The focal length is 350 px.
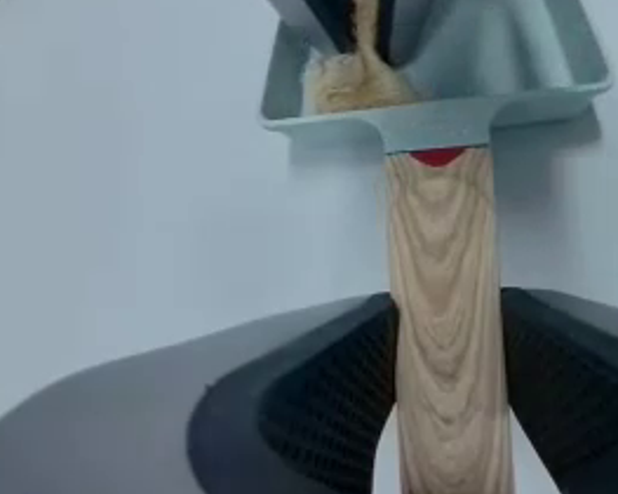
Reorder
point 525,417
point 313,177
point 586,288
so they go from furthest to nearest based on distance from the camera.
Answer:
1. point 313,177
2. point 586,288
3. point 525,417

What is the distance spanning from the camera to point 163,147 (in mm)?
236

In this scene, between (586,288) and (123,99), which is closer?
(586,288)

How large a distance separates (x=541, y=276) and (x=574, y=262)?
0.055ft

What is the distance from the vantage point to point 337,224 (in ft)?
0.59

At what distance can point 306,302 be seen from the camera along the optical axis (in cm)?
17.9

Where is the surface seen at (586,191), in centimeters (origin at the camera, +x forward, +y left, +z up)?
(13.1, -12.6, 1.8)

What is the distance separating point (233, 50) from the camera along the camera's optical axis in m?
0.23

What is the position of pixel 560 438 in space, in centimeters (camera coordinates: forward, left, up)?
(6.8, -5.1, -4.9)

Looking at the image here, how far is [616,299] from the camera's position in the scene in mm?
121

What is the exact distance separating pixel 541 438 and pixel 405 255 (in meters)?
0.07

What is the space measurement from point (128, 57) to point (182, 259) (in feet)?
0.62

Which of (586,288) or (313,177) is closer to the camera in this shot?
(586,288)

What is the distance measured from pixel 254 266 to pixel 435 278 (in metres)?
0.11

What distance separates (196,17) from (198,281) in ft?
0.66

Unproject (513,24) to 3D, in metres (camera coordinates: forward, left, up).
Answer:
(0.153, -0.113, 0.127)

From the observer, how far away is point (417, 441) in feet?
0.33

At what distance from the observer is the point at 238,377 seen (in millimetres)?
69

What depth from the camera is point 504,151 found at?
150 millimetres

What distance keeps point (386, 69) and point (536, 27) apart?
10.1 cm

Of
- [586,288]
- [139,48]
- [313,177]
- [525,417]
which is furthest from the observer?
[139,48]

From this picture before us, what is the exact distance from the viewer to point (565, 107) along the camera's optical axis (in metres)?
0.12

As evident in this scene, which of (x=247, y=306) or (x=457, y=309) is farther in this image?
(x=247, y=306)
